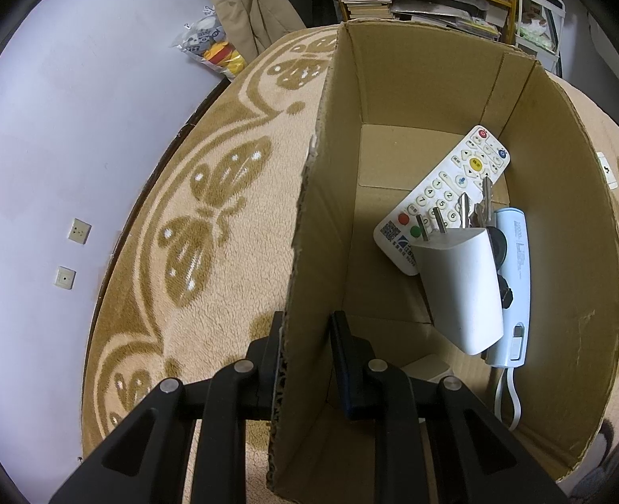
Question: Find the cardboard box and give the pixel.
Answer: (324, 219)

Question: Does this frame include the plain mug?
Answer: nope

Question: Is the remote at less than 6 centimetres from the camera?
Answer: nope

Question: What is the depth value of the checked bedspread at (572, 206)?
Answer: can't see any checked bedspread

